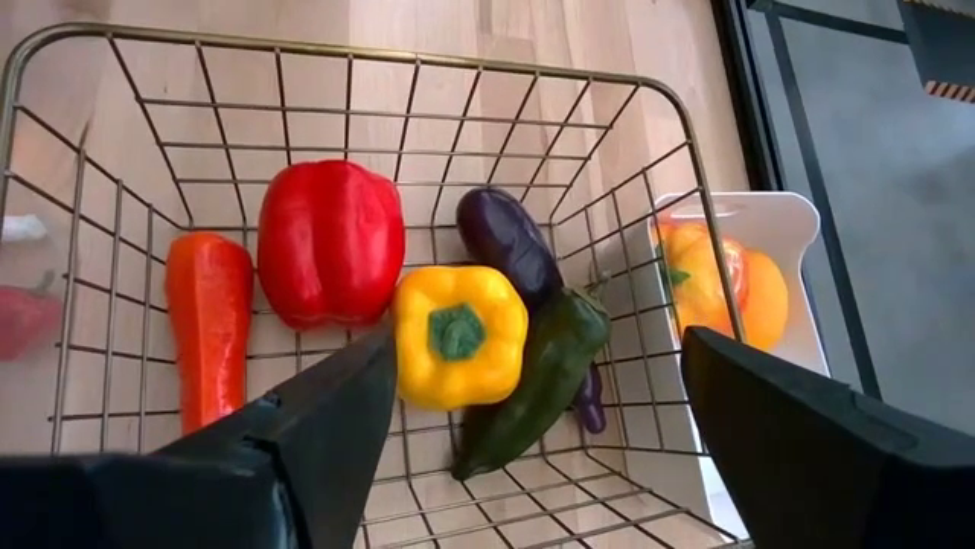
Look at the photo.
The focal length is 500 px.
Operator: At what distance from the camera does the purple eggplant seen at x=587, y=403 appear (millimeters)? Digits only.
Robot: 299
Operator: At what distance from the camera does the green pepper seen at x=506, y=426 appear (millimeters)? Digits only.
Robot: 265
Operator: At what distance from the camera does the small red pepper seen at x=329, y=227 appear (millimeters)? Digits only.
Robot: 235
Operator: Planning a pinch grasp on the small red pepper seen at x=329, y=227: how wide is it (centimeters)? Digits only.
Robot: 6.9
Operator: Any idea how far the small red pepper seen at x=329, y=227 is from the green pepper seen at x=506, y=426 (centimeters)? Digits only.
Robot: 13.7
